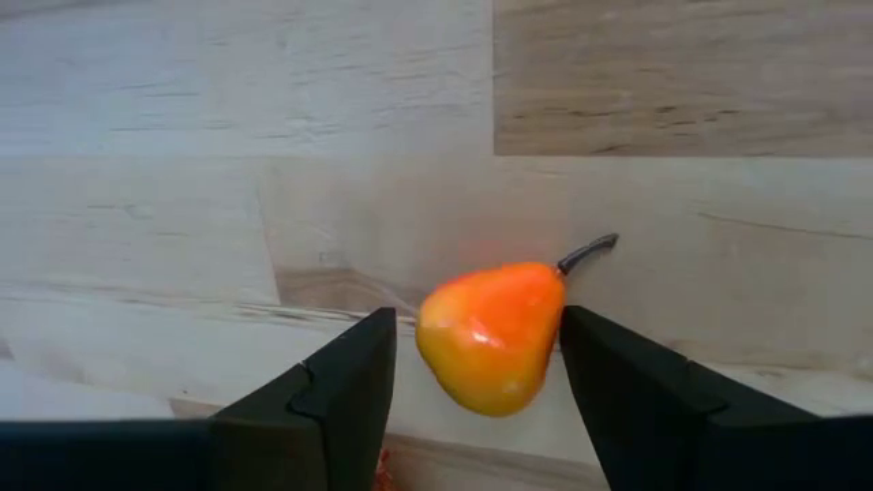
Distance from the claw tips to the orange-yellow pear located at column 486, row 329 is estimated at 2 cm.
